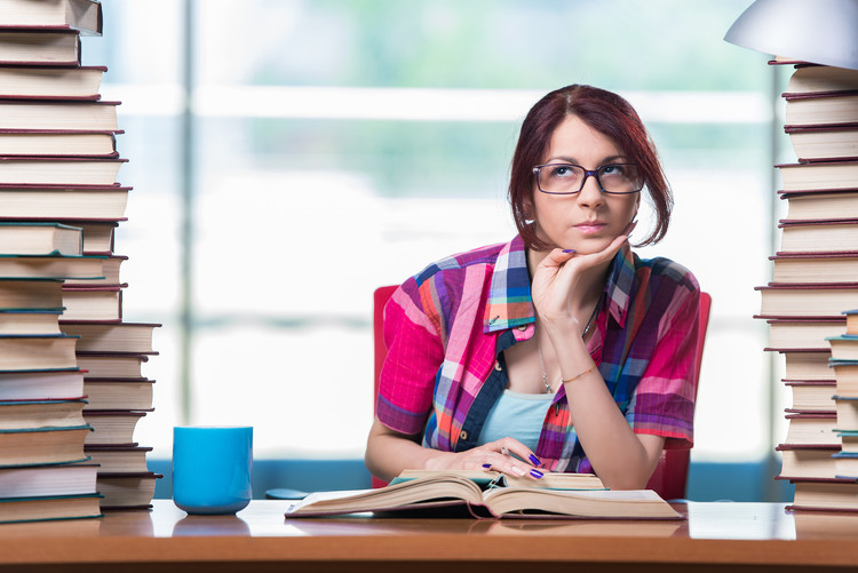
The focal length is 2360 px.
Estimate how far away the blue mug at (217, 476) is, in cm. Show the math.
Edges: (212, 427), (212, 515)
True size ~ 9.4 cm
Size in the image = 515 - 427 = 88 px
Distance = focal length * true size / size in the image = 2360 * 9.4 / 88 = 252.1 cm
